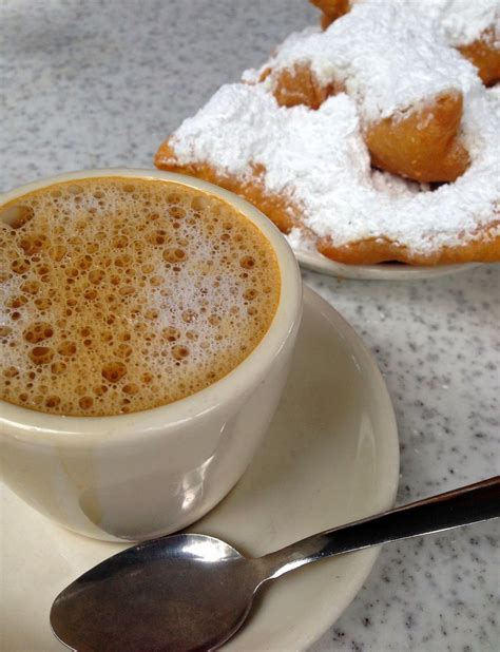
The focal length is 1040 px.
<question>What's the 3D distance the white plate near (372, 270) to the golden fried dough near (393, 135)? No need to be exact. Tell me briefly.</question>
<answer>The distance is about 6 cm.</answer>
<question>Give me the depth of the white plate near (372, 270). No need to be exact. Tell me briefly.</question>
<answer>Somewhere near 40 cm.</answer>
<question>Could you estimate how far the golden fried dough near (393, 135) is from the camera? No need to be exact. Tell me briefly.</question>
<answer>42 cm from the camera.</answer>
